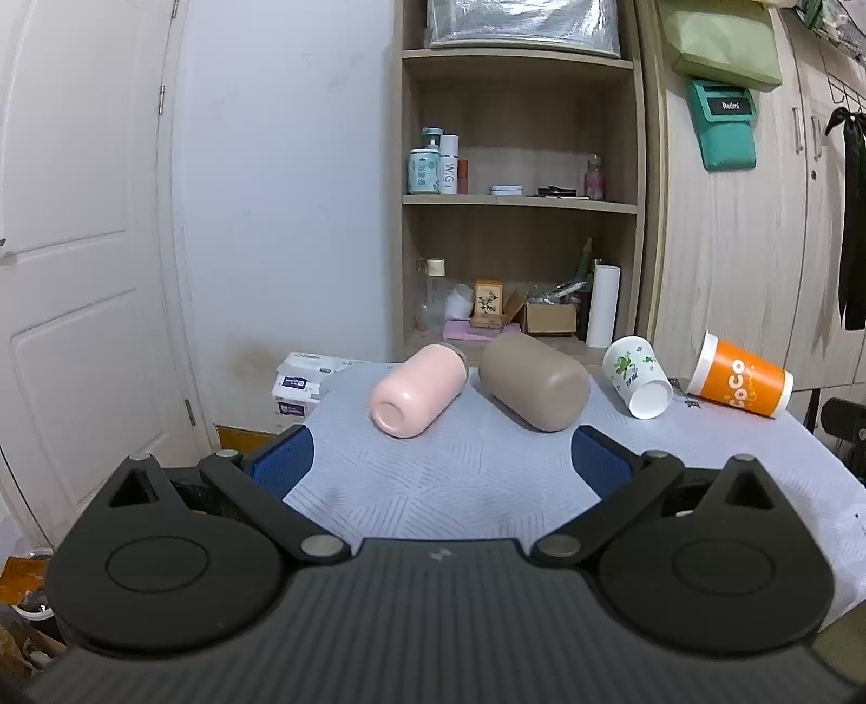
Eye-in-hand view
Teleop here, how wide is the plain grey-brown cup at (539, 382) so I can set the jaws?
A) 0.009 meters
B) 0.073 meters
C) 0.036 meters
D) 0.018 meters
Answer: B
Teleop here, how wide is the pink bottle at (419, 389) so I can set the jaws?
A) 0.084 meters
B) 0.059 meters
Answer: B
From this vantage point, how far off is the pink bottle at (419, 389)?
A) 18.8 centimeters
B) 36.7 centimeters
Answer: B
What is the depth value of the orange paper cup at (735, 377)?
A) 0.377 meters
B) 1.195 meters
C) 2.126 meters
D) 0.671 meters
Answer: A
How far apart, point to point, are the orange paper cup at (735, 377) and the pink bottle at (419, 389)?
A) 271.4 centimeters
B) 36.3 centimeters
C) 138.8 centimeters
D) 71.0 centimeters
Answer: B
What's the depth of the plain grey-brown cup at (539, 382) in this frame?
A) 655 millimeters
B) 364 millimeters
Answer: B
